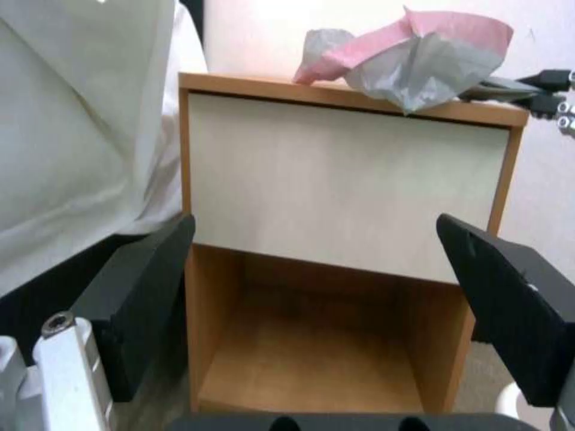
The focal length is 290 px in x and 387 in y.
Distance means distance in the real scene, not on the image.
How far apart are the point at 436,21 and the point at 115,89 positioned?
27.6 cm

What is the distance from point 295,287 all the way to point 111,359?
65.3cm

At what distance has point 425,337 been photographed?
49.0cm

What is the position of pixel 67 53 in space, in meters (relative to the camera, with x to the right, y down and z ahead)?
(-0.134, -0.074, 0.176)

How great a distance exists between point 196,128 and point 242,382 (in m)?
0.329

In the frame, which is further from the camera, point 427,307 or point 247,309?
point 247,309

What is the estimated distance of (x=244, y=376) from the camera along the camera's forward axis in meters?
0.506

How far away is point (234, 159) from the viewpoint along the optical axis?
13.85 inches

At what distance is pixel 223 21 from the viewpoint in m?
0.624

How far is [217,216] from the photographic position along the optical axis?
1.236ft

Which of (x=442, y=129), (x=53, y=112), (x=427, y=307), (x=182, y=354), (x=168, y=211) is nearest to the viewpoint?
(x=53, y=112)

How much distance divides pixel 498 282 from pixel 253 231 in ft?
1.003

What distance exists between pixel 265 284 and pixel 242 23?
446mm

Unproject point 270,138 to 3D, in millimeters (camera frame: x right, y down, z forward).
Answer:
(-20, -66, 338)

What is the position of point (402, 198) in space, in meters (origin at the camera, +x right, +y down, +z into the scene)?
(0.132, -0.014, 0.337)

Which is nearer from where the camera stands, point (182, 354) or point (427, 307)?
point (427, 307)

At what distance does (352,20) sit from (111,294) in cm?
62.7

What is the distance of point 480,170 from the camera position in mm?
318

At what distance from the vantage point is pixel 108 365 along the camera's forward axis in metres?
0.075

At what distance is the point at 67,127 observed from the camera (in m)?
0.199

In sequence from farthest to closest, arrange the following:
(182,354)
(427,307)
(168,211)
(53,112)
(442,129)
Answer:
(182,354)
(427,307)
(168,211)
(442,129)
(53,112)

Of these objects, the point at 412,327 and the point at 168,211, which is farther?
the point at 412,327

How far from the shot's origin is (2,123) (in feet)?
0.548
